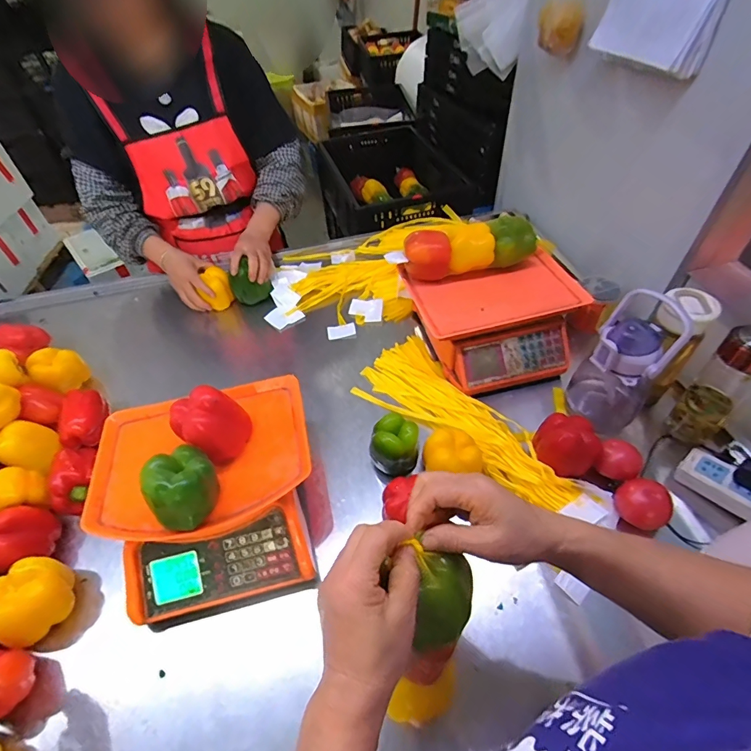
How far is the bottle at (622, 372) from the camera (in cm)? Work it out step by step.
Endpoints: (670, 297), (586, 418)
Real size: about 22.9 cm
Size in pixels = sqrt((670 - 586)^2 + (418 - 297)^2) = 147 px
Focal length: about 420 px
Depth = focal length * real size / size in pixels = 420 * 22.9 / 147 = 65.4 cm
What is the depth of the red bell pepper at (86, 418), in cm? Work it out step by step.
Endpoints: (82, 388), (82, 447)
Real size: about 10.2 cm
Size in pixels = 447 - 388 = 59 px
Depth = focal length * real size / size in pixels = 420 * 10.2 / 59 = 72.6 cm
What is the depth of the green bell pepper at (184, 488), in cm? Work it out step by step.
Endpoints: (183, 444), (183, 532)
Real size: about 10.3 cm
Size in pixels = 532 - 444 = 88 px
Depth = focal length * real size / size in pixels = 420 * 10.3 / 88 = 49.2 cm
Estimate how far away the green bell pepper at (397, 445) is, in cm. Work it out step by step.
Endpoints: (391, 412), (391, 478)
Real size: about 10.3 cm
Size in pixels = 478 - 412 = 66 px
Depth = focal length * real size / size in pixels = 420 * 10.3 / 66 = 65.5 cm
